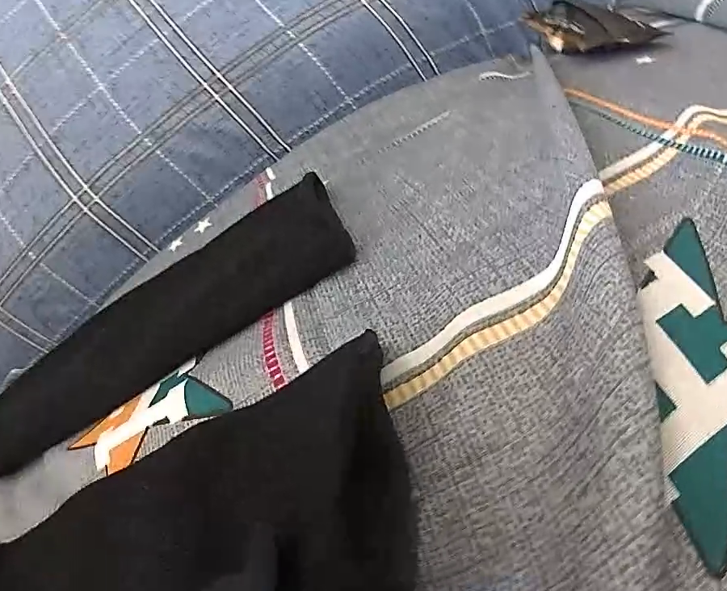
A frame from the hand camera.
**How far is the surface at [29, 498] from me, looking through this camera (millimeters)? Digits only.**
201

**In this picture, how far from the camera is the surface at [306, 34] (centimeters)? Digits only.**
40.6

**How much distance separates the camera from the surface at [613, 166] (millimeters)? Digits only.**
166

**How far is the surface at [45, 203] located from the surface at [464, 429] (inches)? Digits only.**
18.0

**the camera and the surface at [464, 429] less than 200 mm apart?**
yes

